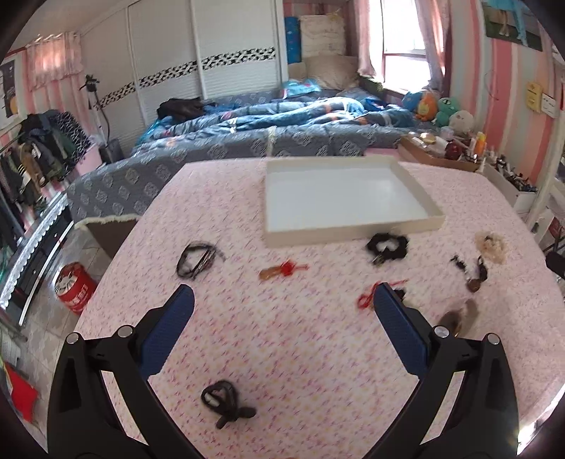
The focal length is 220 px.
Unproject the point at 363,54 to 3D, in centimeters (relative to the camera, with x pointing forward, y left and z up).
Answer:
(158.5, -81.9, 172.7)

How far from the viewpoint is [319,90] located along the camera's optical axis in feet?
6.662

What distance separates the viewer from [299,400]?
0.173 m

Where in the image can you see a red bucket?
(73, 288)

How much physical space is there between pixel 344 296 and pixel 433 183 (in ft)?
1.375

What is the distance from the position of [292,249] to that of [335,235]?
7.0cm

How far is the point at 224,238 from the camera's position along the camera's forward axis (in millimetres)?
362

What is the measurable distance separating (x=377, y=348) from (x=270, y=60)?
282.2 cm

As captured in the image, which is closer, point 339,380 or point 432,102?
point 339,380

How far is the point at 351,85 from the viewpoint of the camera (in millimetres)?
2023

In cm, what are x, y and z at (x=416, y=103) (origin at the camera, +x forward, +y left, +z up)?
(116.8, -96.6, 87.4)

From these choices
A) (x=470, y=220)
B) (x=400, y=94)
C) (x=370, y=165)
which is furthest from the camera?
(x=400, y=94)

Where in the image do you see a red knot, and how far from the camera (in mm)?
[280,270], 301 mm

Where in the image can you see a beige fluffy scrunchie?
(491, 246)

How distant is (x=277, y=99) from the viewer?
2061 mm

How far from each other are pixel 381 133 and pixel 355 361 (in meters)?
0.891

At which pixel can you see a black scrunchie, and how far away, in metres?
[387, 245], 0.328 metres

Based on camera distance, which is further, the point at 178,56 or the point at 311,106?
the point at 178,56

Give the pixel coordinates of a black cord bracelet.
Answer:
(198,259)

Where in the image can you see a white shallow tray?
(432, 213)

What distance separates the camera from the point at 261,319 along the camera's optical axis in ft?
0.827

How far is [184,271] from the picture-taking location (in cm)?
30.9

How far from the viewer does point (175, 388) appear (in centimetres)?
17.8
